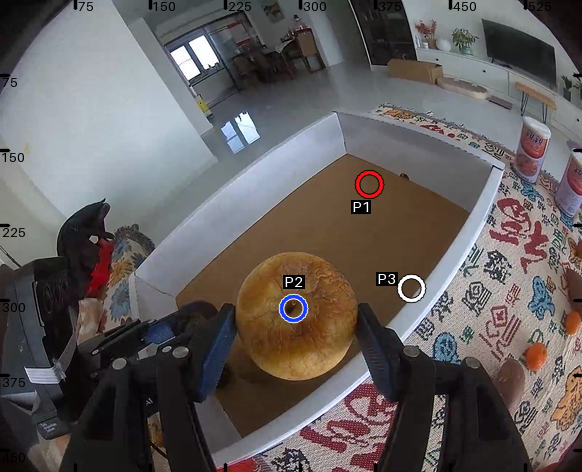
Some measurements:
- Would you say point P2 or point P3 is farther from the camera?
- Point P3
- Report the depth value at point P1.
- 34.8 cm
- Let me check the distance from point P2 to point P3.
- 19.7 cm
